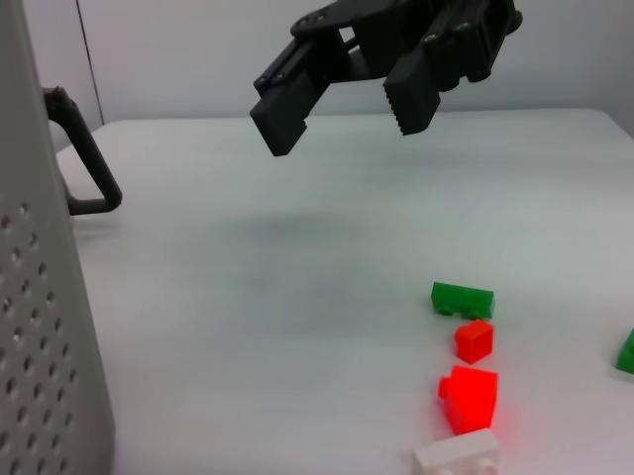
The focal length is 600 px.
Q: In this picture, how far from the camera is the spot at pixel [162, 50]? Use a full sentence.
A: The camera's distance to the spot at pixel [162, 50] comes out to 751 millimetres.
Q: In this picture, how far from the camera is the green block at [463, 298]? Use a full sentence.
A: The camera's distance to the green block at [463, 298] comes out to 320 millimetres.
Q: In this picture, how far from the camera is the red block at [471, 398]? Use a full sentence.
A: The camera's distance to the red block at [471, 398] comes out to 251 millimetres.
